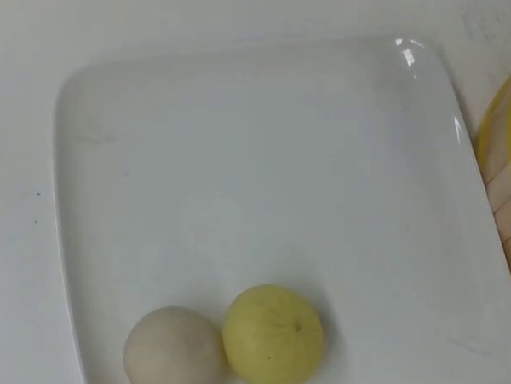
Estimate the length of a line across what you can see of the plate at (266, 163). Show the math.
Real size ≈ 24.0 cm
Edge pixels: (67, 277), (491, 219)
Size in pixels = √((491 − 67)² + (277 − 219)²) = 428 px
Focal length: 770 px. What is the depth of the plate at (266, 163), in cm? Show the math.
Depth = focal length × real size / size in pixels = 770 × 24.0 / 428 = 43.2 cm
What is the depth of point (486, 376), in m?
0.42
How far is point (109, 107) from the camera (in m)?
0.45
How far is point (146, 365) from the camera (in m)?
0.37
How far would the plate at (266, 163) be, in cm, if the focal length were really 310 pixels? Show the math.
Depth = focal length × real size / size in pixels = 310 × 24.0 / 428 = 17.4 cm
